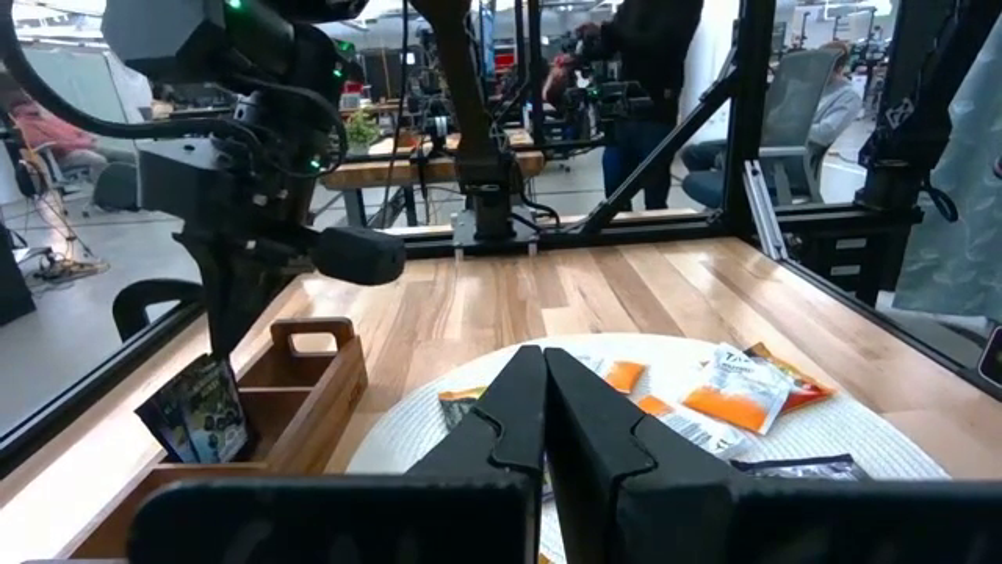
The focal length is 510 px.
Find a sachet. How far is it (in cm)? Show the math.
Position in the image: (198, 411)
Opposite edges: (163, 447), (237, 392)
Apparent size = sqrt((237 - 163)^2 + (447 - 392)^2) = 92 px
True size: about 5.7 cm
Distance from the camera = focal length * true size / apparent size = 510 * 5.7 / 92 = 31.6 cm
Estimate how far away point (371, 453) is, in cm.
37.3
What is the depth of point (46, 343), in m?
2.47
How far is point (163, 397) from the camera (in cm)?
30.8
